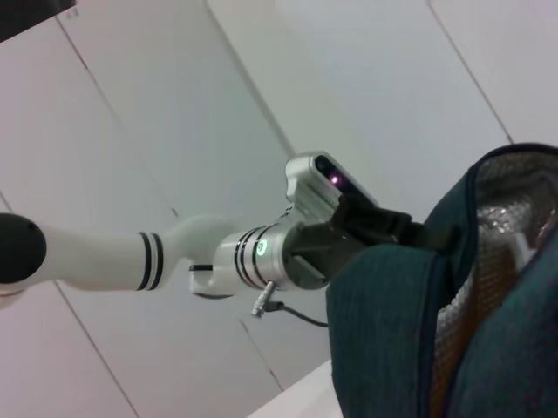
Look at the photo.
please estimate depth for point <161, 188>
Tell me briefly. About 1.54 m.
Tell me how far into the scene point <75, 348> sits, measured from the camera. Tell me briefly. The camera is 1.50 m from point <75, 348>.
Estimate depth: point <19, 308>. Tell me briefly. It's about 1.49 m away.
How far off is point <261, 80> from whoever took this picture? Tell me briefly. The depth is 1.45 m.
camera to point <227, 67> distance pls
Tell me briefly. Point <227, 67> sits about 1.57 m away.
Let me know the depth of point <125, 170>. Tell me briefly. Around 1.53 m.
